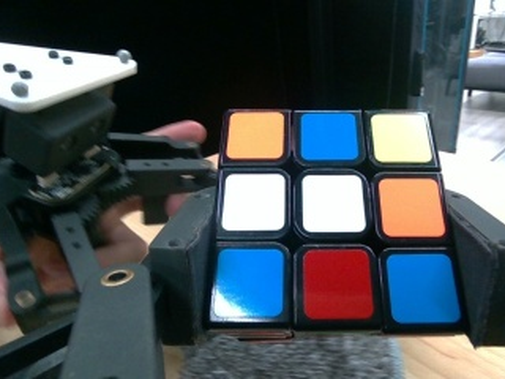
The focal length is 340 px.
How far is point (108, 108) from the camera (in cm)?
17.4
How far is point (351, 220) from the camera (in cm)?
8.2
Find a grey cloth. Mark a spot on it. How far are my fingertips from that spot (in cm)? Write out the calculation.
Where the fingertips would meet: pixel (322, 209), depth ≈ 11.2 cm
Grey cloth: pixel (349, 356), depth ≈ 19.4 cm
Forward = object depth − fingertip depth = 19.4 − 11.2 = 8.2 cm
Right of the fingertips ≈ 2.2 cm
Down from the fingertips ≈ 8.8 cm
Distance = √(forward² + right² + down²) = √(8.2² + 2.2² + 8.8²) = 12.2 cm
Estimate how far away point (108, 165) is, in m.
0.18
